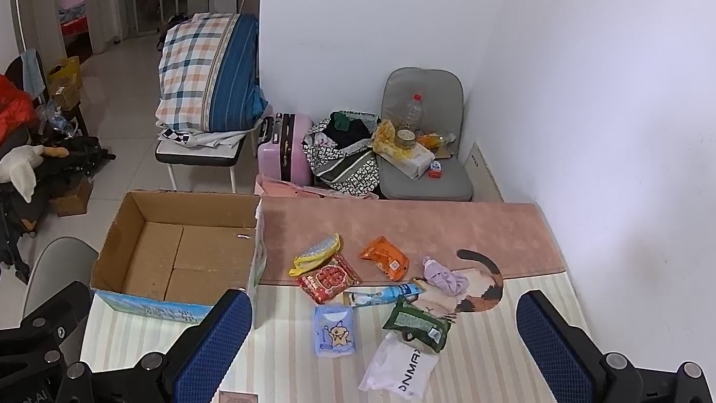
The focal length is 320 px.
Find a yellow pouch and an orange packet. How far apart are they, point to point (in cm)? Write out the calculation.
Yellow pouch: at (317, 251), depth ≈ 63.1 cm
Orange packet: at (385, 257), depth ≈ 66.3 cm
Offset in the image plane ≈ 13.9 cm
Depth offset = 66.3 - 63.1 = 3.2 cm
Straight-line distance = √(offset in the image plane² + depth offset²) = √(13.9² + 3.2²) = 14.3 cm
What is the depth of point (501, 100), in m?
1.133
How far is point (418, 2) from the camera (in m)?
1.076
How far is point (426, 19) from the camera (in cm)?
113.1
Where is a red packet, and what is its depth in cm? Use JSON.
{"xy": [330, 278], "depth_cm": 60.7}
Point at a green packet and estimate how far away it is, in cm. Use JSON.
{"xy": [418, 325], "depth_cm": 56.2}
